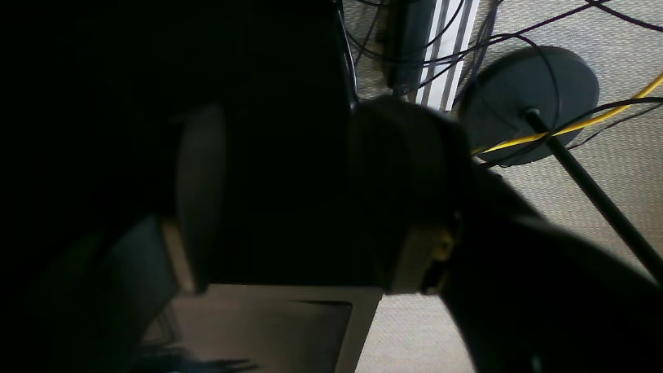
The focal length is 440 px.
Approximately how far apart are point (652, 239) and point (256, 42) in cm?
108.4

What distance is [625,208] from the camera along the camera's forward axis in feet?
3.316

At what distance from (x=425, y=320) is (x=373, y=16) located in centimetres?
82.3

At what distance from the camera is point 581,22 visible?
2.299 feet

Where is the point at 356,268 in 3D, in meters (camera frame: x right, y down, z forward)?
(0.013, 0.045, 0.249)

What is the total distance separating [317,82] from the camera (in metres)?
0.385

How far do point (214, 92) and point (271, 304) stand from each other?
189 mm

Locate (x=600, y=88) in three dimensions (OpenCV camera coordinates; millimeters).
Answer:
(466, -172, 782)

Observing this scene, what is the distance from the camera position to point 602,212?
588mm

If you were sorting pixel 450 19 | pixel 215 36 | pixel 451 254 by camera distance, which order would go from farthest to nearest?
1. pixel 450 19
2. pixel 215 36
3. pixel 451 254

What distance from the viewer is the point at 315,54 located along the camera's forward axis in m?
0.425

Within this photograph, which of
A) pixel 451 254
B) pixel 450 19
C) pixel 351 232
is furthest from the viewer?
pixel 450 19

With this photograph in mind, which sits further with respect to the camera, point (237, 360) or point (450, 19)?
point (450, 19)

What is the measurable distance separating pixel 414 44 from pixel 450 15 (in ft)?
0.205

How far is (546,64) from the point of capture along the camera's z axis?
0.712 meters

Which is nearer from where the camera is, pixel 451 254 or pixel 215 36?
pixel 451 254

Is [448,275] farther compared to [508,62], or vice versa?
[508,62]

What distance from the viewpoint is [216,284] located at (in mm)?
233

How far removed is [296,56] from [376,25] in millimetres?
276

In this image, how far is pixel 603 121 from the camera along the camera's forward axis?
0.856 meters

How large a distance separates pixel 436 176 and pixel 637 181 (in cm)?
107.1

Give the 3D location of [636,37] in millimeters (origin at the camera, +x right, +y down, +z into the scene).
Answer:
(491, -242, 722)

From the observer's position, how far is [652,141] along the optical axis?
0.891 meters
